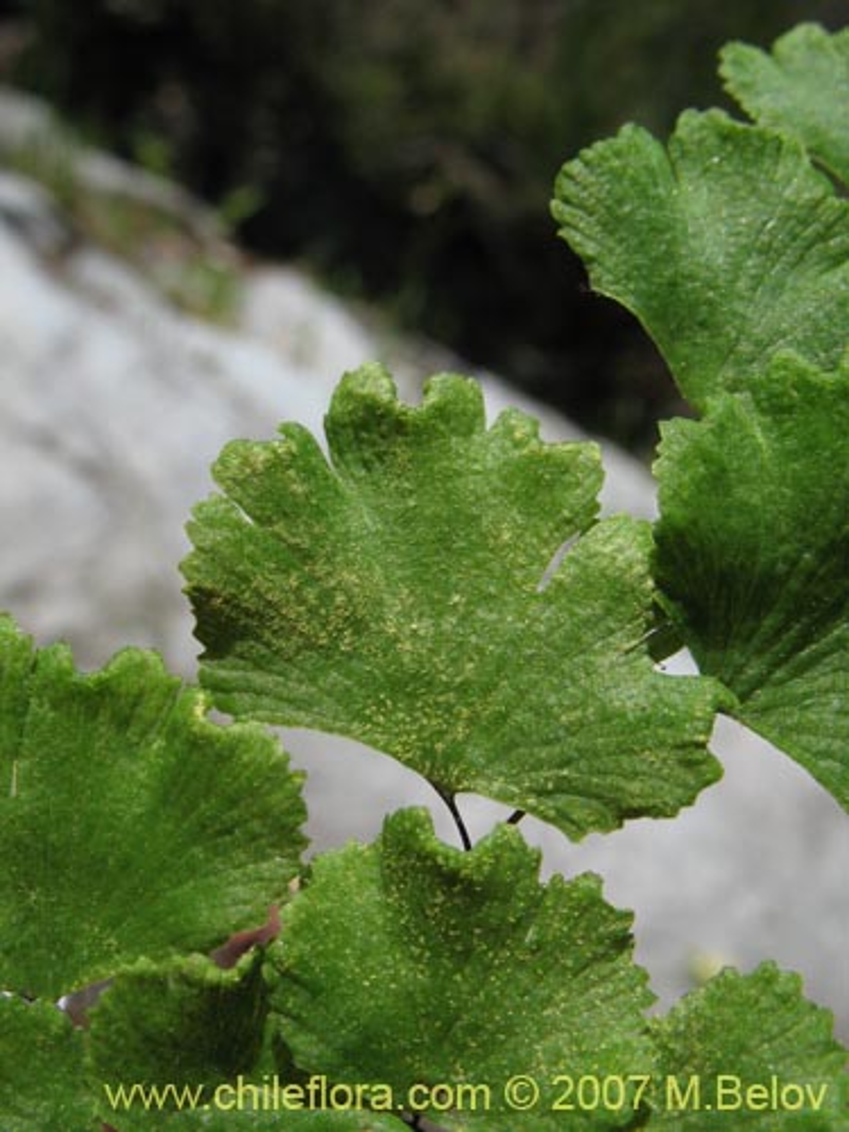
What is the real-world size of the small green leaflet seen at 447,607 at its longest in cm?
1.5

In this picture, how far from the camera is the small green leaflet seen at 447,607 in cm?
5.6

